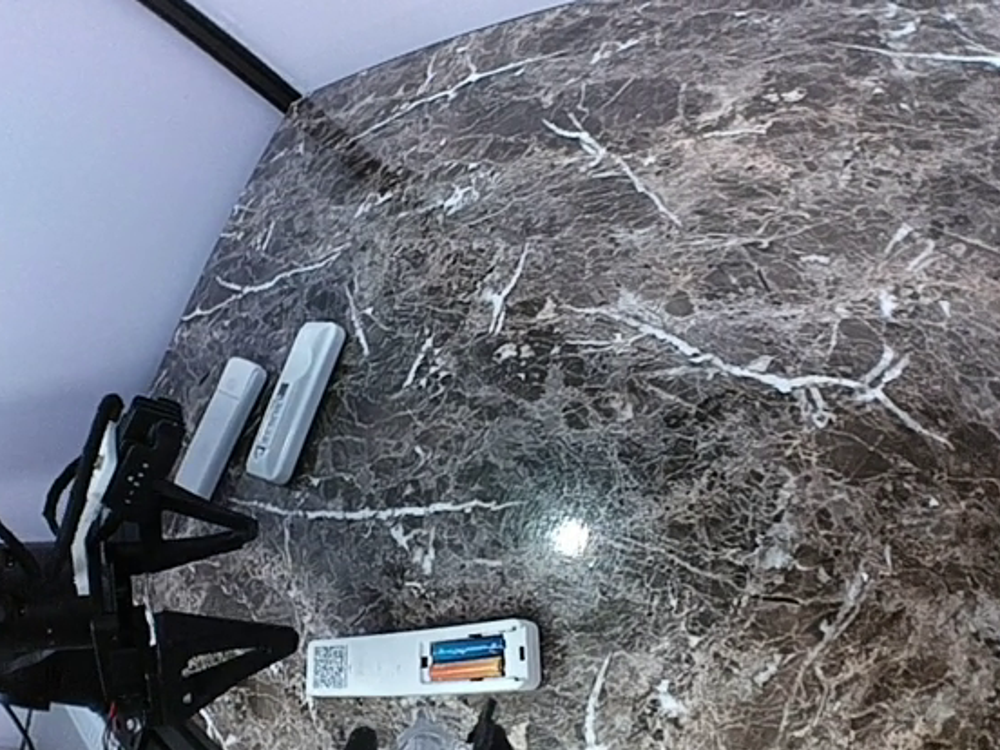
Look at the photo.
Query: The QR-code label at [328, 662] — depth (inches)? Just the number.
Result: 13.8
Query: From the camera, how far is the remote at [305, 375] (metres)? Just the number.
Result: 0.467
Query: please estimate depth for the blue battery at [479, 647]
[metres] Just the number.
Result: 0.296
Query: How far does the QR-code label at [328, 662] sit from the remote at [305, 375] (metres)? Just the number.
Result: 0.218
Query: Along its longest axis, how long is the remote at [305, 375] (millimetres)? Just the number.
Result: 131
